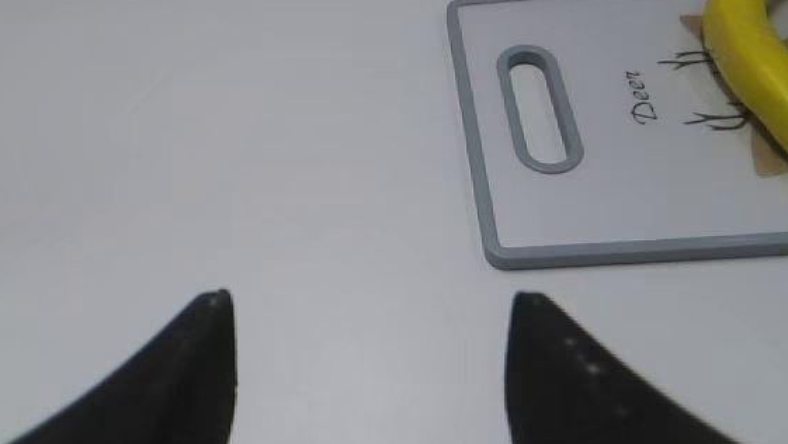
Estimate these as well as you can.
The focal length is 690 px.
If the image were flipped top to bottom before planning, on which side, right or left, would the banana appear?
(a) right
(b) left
(a)
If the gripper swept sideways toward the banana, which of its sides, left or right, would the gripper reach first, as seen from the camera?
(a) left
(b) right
(a)
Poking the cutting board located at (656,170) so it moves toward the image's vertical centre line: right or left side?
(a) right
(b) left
(a)
